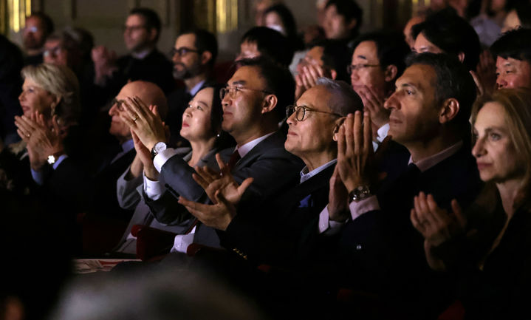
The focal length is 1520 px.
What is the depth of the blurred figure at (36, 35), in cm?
1132.0
